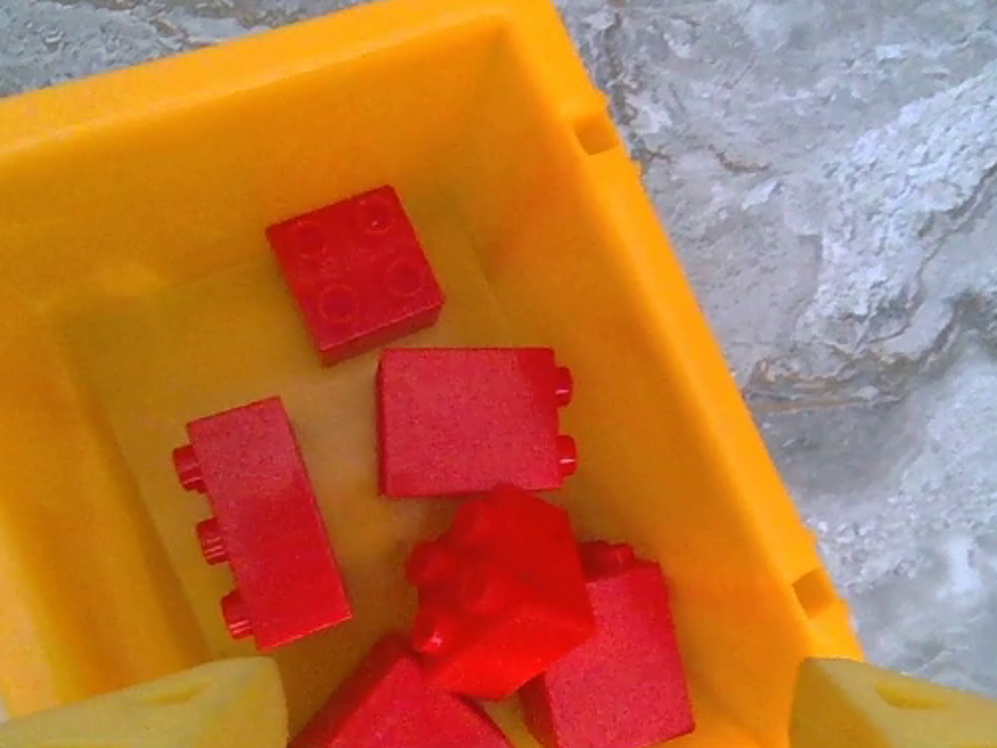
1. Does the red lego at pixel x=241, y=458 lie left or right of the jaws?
left
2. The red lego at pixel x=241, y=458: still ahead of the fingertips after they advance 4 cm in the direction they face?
yes
